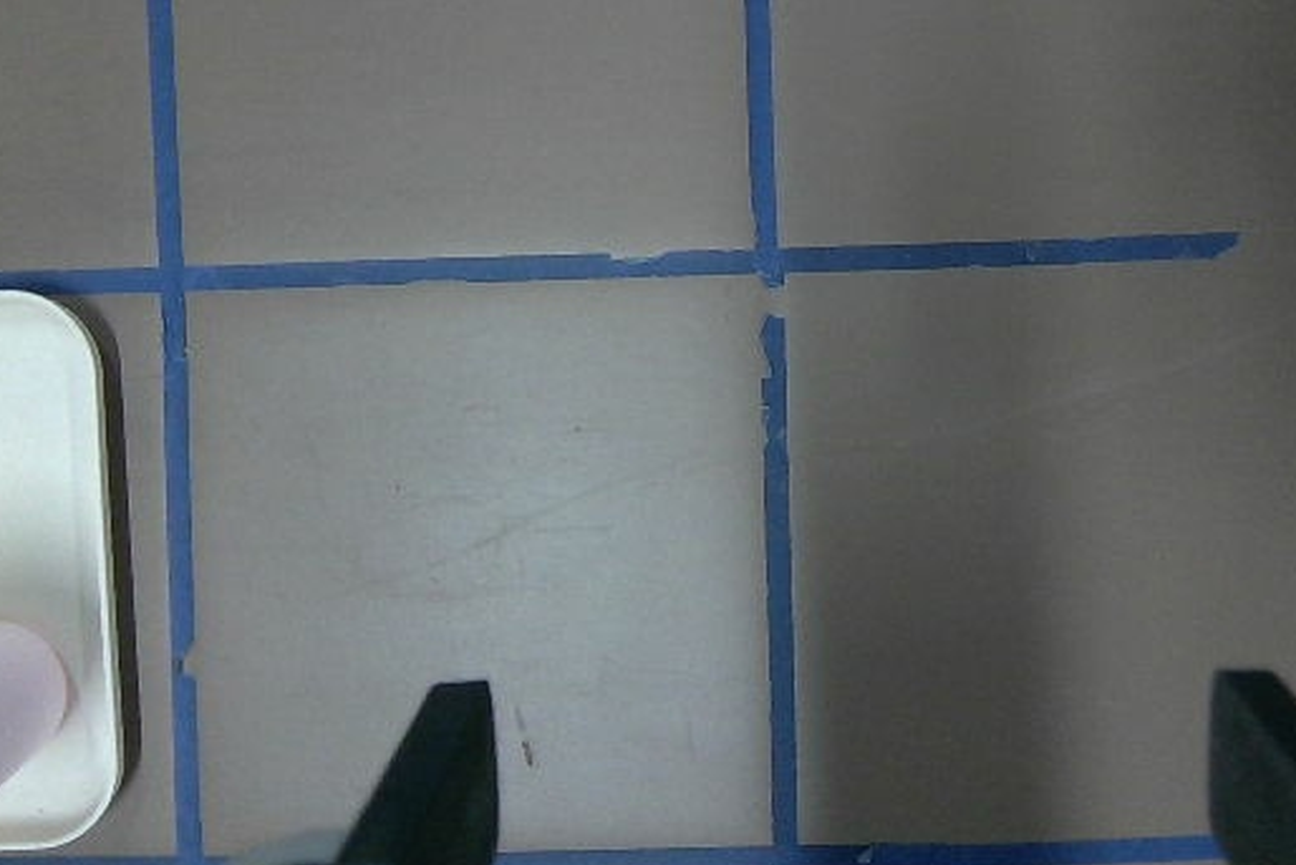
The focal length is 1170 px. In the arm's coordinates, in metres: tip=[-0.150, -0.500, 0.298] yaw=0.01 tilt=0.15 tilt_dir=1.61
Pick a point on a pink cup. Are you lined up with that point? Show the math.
Pink cup: pixel (6, 692)
Where the gripper would land: (799, 450)
Offset right in the picture ≈ -0.297 m
Offset up in the picture ≈ -0.078 m
Picture right, in the arm's axes = (cos(yaw), sin(yaw)) = (cos(0.01), sin(0.01)) = (1.000, 0.010)
Picture up, in the arm's axes = (-sin(yaw), cos(yaw)) = (-0.010, 1.000)
Move = offset right × picture right + offset up × picture up = -0.297 × (1.000, 0.010) + (-0.078) × (-0.010, 1.000) = (-0.296, -0.081) m
New position = tip + move = (-0.150, -0.500) + (-0.296, -0.081) = (-0.446, -0.581) m
Distance to move = √((-0.296)² + (-0.081)²) = 0.307 m
Lined up (within 0.02 m)? 0.307 ≥ 0.02, so no
